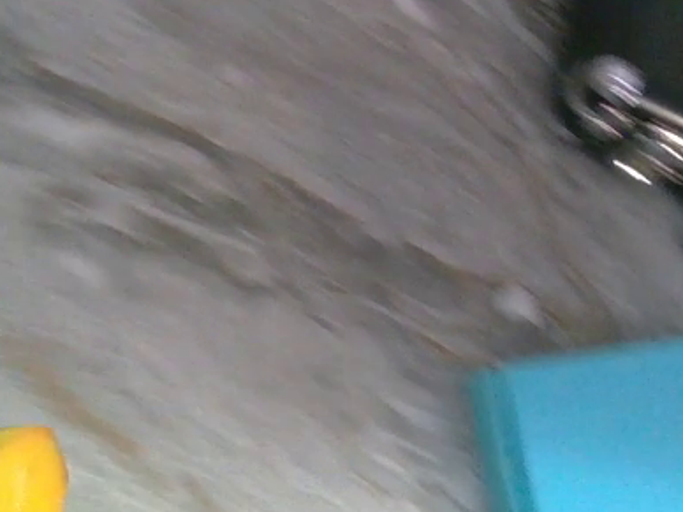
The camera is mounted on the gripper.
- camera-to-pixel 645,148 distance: 0.349 metres
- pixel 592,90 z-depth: 0.337 metres
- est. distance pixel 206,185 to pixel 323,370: 0.097 metres
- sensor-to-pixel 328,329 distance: 0.311 metres
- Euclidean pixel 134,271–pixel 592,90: 0.235 metres
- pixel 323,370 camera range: 0.305 metres
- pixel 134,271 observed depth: 0.296 metres
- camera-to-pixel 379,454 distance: 0.301 metres
